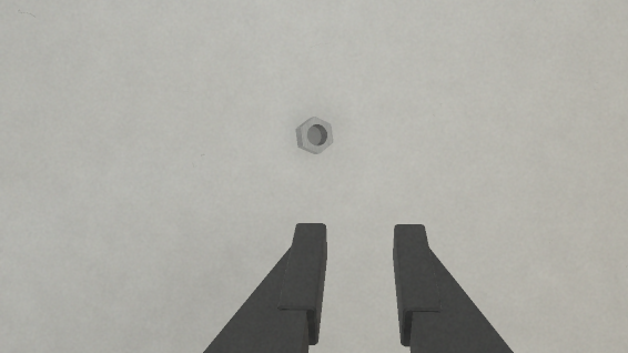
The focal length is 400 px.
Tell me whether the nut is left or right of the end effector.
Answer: left
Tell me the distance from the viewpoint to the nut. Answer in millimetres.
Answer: 162
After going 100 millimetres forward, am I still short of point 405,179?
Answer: no
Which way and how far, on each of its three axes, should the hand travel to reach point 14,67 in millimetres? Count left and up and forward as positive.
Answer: (106, 45, 25)
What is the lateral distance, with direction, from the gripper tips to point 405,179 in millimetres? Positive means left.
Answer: -20
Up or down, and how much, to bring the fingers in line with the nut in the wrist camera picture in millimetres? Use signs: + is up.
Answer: 8
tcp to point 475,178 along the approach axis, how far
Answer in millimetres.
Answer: 76
